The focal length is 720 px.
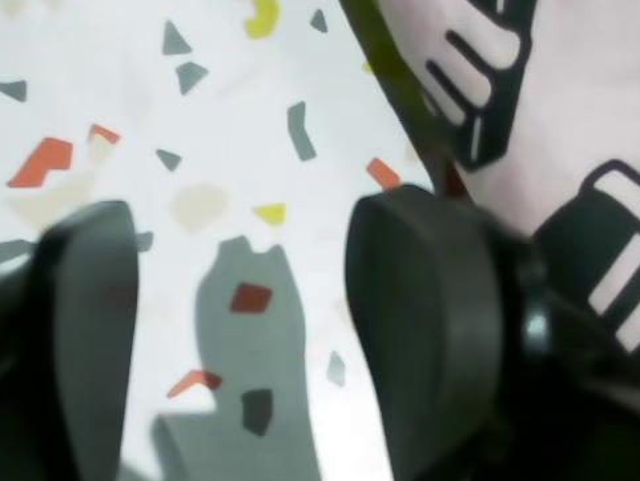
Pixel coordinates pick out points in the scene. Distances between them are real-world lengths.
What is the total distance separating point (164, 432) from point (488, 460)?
8.5 centimetres

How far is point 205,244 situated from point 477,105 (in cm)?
6.7

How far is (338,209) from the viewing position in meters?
0.168

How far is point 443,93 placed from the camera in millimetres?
167

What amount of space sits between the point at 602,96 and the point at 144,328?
0.113 m

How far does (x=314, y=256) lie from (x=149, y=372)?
45mm

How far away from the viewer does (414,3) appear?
6.56 inches

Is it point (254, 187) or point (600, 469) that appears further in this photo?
point (254, 187)

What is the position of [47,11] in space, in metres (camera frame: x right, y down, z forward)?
(-0.063, -0.053, 0.169)

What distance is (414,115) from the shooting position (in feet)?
0.581

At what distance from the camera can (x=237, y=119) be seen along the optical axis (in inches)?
6.68

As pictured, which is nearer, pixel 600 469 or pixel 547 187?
pixel 600 469

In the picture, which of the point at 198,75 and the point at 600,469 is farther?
the point at 198,75

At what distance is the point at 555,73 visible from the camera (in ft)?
0.543

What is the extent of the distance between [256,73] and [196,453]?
8.8 cm

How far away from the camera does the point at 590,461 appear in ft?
0.238

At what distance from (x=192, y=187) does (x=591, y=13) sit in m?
0.096

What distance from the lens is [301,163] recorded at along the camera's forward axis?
16.9cm

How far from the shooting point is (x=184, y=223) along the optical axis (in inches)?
6.37

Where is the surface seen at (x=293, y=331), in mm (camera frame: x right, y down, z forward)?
(-6, 20, 159)

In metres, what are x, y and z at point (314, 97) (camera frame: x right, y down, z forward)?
(-0.002, -0.033, 0.174)
